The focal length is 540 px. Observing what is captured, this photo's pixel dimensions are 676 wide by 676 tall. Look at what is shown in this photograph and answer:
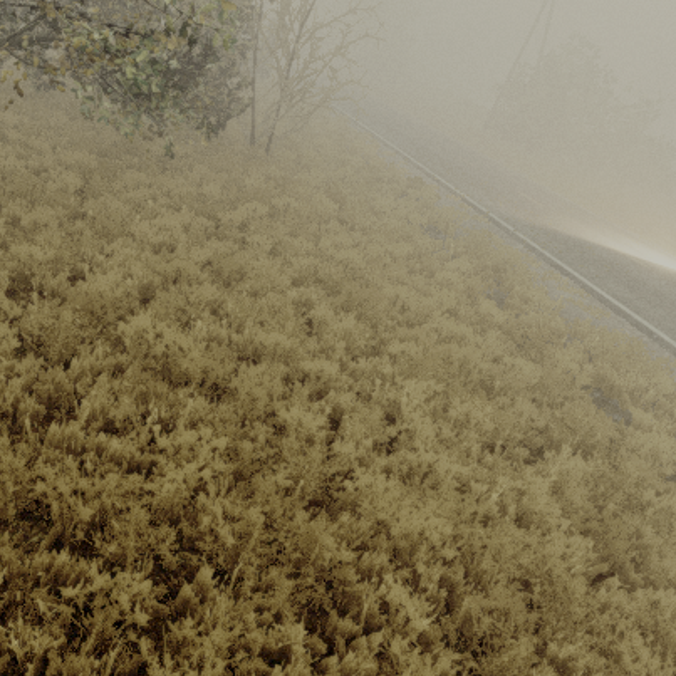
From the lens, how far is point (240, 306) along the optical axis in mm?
7431

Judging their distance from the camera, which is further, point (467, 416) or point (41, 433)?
point (467, 416)

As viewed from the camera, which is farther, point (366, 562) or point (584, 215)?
point (584, 215)

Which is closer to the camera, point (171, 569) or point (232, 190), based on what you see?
point (171, 569)

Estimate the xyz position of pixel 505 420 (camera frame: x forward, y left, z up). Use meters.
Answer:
(7.18, -2.04, -0.97)

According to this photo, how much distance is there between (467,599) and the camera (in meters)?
4.94

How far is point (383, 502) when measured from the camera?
5049mm

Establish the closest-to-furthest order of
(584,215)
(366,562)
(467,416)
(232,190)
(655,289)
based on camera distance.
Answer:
1. (366,562)
2. (467,416)
3. (232,190)
4. (655,289)
5. (584,215)

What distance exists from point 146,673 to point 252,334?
409 centimetres

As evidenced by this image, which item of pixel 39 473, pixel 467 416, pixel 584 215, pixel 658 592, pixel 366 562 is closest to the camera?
pixel 39 473

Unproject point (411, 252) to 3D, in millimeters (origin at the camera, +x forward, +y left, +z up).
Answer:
(11512, -1512, 1867)

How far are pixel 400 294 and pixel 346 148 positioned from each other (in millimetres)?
11831

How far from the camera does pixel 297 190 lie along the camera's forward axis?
12.5 meters

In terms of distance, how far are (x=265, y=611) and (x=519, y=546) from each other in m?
2.53

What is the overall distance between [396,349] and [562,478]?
2.48 meters

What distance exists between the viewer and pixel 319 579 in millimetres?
4627

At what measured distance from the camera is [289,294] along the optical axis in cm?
844

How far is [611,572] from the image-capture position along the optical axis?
245 inches

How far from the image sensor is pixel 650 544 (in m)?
6.28

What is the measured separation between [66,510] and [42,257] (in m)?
3.95

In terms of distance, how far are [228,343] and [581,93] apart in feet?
113

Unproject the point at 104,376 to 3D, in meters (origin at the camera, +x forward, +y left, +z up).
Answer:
(5.27, 2.38, -0.38)

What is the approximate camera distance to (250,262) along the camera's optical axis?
28.7 ft
